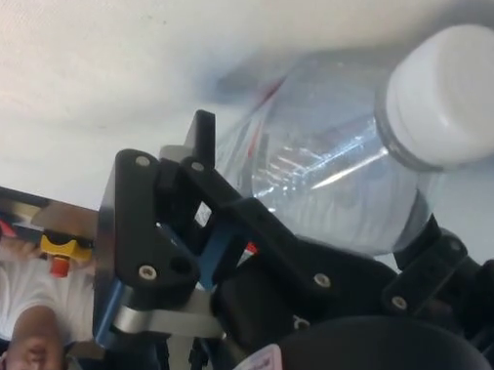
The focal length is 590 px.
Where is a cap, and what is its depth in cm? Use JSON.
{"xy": [460, 92], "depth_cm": 14.6}
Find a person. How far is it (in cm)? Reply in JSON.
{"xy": [19, 317], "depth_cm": 180.3}
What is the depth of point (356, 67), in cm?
19.9
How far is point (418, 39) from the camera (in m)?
0.180
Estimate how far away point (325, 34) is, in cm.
18.7
